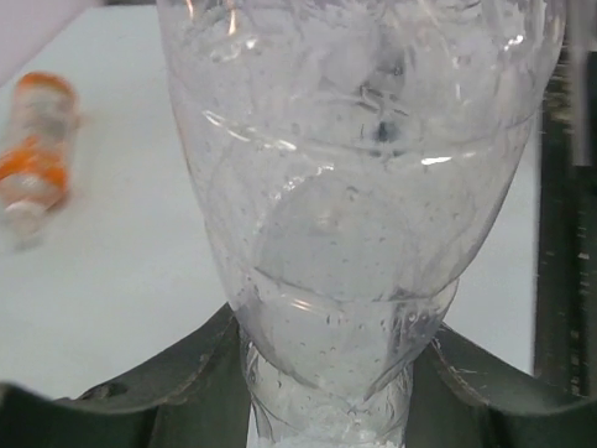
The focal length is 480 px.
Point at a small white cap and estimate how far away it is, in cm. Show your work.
Position in the image: (24, 215)
Endpoints: (19, 202), (38, 236)
Apparent size = √((38 − 19)² + (236 − 202)²) = 39 px
Actual size ≈ 3.5 cm
Depth = focal length × actual size / apparent size = 480 × 3.5 / 39 = 43.1 cm
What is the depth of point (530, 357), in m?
0.325
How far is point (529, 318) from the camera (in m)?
0.343
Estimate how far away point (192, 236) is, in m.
0.437
